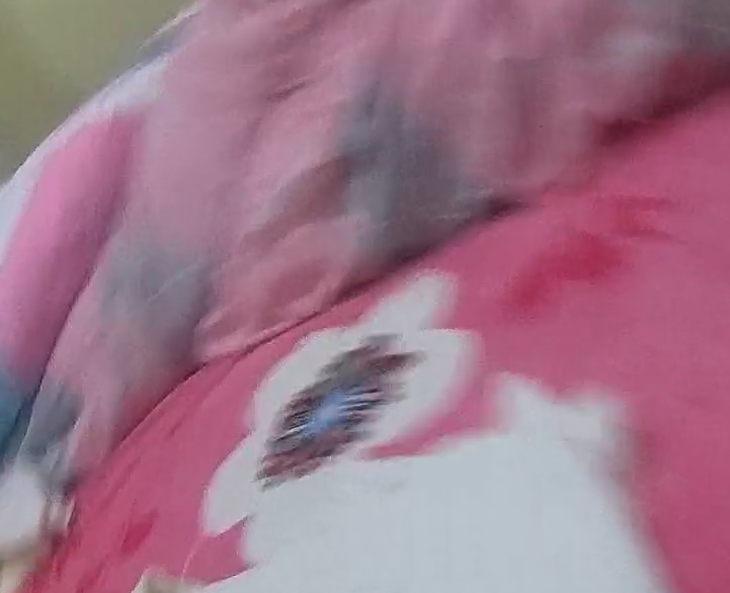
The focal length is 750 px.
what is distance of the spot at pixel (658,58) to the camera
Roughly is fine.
Approximately 51 cm
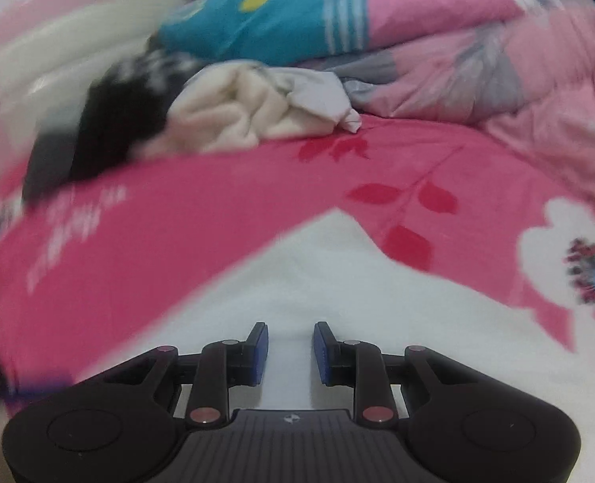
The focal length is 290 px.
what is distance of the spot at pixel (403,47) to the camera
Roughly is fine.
Approximately 42 cm
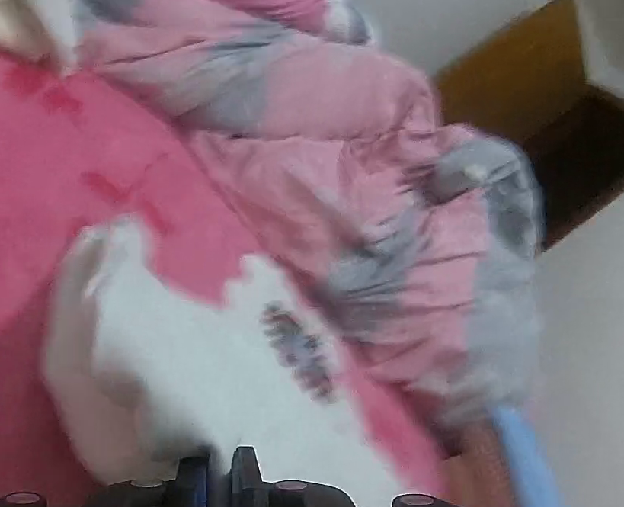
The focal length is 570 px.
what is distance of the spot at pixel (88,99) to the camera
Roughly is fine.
Approximately 53 cm
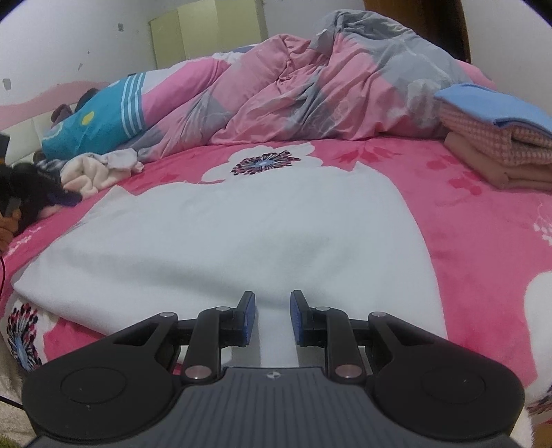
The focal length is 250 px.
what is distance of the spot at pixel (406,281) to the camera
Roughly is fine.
Approximately 14 cm
